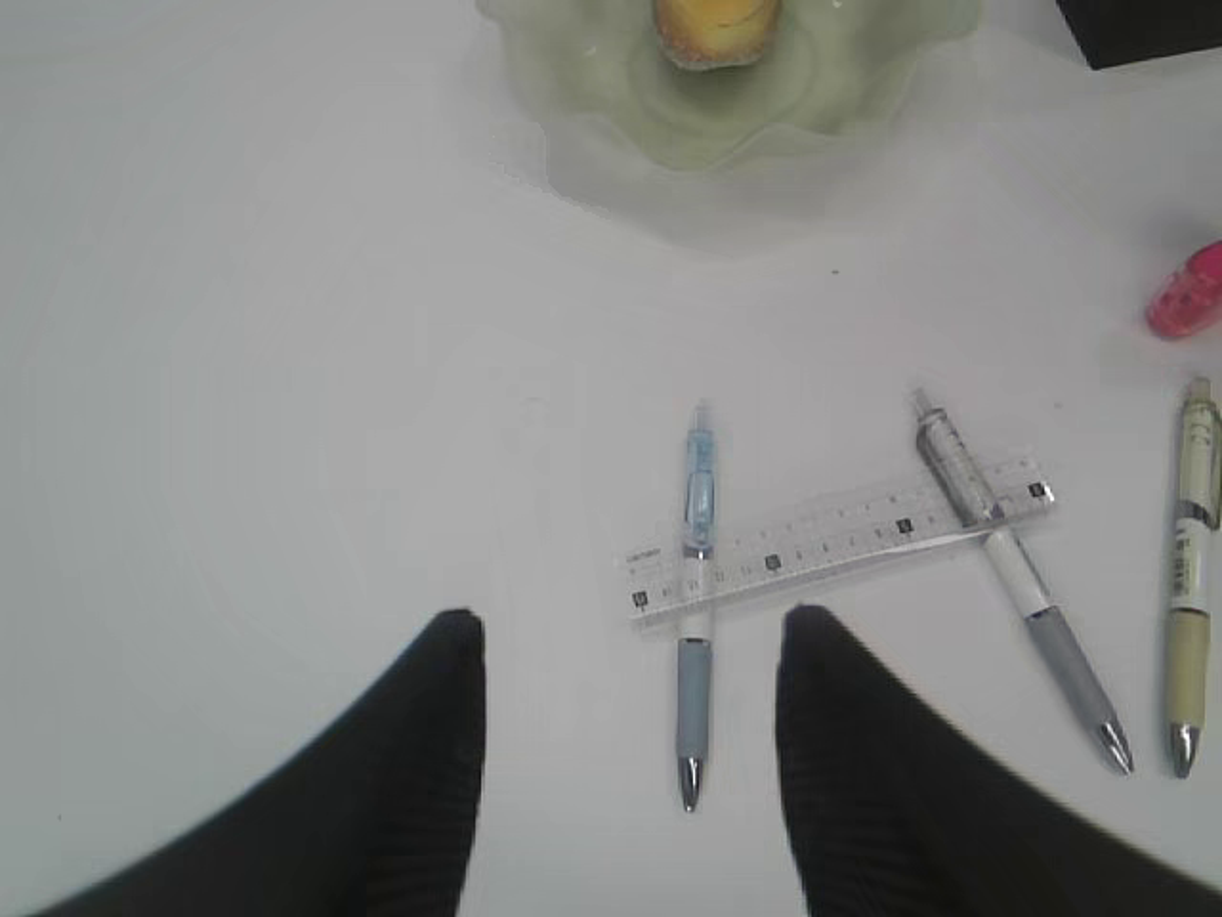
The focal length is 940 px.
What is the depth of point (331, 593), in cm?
36.6
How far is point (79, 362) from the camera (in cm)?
42.7
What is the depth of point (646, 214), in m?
0.432
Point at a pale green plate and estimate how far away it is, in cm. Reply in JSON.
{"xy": [833, 75], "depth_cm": 45.5}
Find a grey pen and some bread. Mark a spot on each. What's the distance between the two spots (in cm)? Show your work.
Grey pen: at (940, 444), depth: about 35.8 cm
Bread: at (707, 33), depth: about 40.6 cm
Gap across the image: about 19.5 cm
Depth gap = 40.6 - 35.8 = 4.8 cm
Straight-line distance = sqrt(gap across the image^2 + depth gap^2) = sqrt(19.5^2 + 4.8^2) = 20.1 cm
